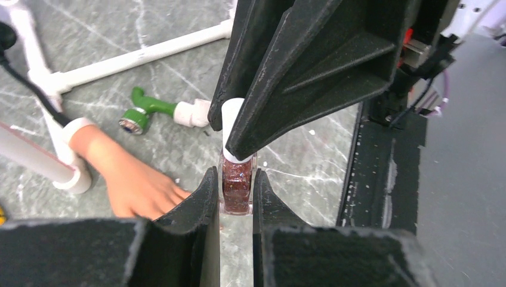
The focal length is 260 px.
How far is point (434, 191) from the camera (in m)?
0.43
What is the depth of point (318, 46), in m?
0.10
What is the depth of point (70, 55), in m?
0.48
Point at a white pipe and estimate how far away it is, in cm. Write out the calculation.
Location: (19, 149)
Edges: (25, 167), (38, 146)
Apparent span = sqrt((38 - 25)^2 + (167 - 146)^2) = 25 px
Real span ≈ 2.5 cm
Depth = focal length * real span / apparent span = 260 * 2.5 / 25 = 26.0 cm
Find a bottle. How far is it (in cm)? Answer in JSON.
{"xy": [236, 170], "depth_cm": 13.0}
